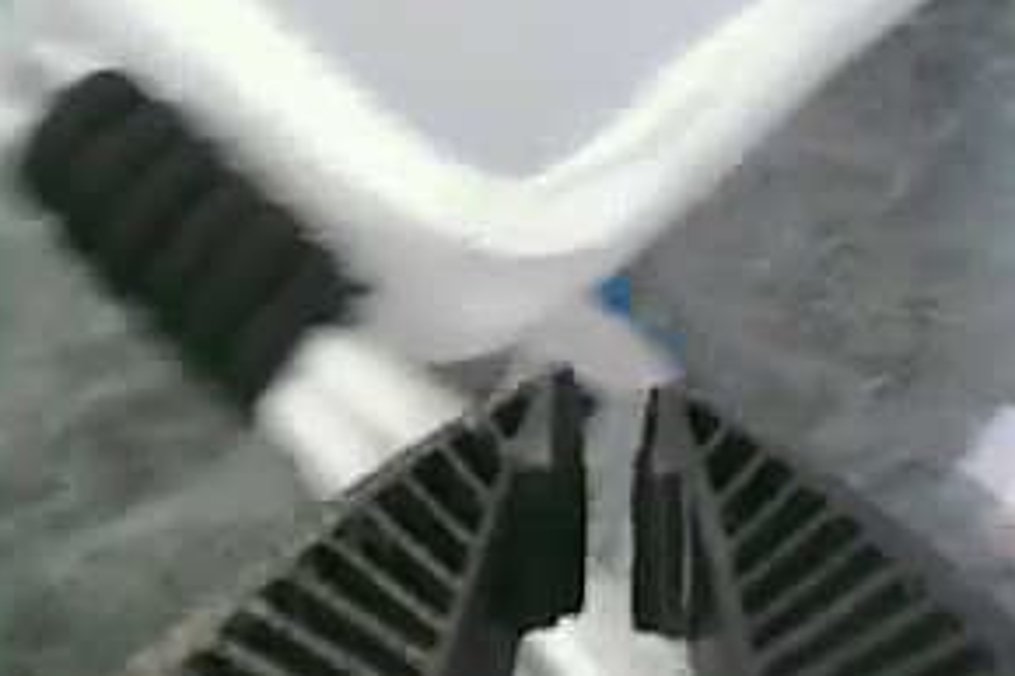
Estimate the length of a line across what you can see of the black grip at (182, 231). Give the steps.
True size ≈ 4.1 cm
Edges: (53, 102), (300, 349)
Size in pixels = √((300 - 53)² + (349 - 102)²) = 349 px
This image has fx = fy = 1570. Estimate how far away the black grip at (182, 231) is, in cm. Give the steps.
Depth = focal length · true size / size in pixels = 1570 · 4.1 / 349 = 18.4 cm
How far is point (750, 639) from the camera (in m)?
0.099
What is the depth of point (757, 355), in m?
0.266
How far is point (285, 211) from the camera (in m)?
0.181
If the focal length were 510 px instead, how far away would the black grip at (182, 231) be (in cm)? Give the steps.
Depth = focal length · true size / size in pixels = 510 · 4.1 / 349 = 6.0 cm
